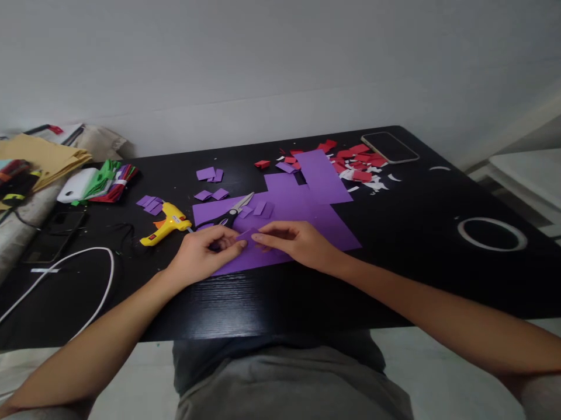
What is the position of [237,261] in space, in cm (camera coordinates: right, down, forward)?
(-7.6, 12.1, 31.9)

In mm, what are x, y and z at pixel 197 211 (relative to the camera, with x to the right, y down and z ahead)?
(-186, 5, 393)

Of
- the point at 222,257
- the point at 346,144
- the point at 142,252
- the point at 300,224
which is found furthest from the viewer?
the point at 346,144

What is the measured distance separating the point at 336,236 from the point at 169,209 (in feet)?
1.158

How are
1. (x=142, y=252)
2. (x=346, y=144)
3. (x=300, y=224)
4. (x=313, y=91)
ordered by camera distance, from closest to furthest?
1. (x=300, y=224)
2. (x=142, y=252)
3. (x=346, y=144)
4. (x=313, y=91)

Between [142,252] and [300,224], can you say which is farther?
[142,252]

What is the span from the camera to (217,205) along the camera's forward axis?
40.5cm

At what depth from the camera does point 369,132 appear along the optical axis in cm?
59.3

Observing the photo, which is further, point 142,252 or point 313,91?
point 313,91

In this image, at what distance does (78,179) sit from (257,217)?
52.5cm

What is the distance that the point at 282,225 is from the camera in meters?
0.299

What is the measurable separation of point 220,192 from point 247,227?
0.139 meters

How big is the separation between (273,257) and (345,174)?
322 mm

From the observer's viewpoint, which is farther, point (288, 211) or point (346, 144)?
point (346, 144)

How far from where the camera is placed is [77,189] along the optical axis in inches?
15.09

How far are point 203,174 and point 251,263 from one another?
0.318m

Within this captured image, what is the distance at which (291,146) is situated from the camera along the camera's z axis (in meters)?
0.558

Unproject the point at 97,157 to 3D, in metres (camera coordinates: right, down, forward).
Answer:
(-0.611, -0.236, 0.503)

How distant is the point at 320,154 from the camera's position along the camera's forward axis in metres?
0.522

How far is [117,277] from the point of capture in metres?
0.305

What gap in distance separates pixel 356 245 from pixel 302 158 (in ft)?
1.002

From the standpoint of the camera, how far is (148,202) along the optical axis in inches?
15.16

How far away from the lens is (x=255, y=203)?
41.7 cm
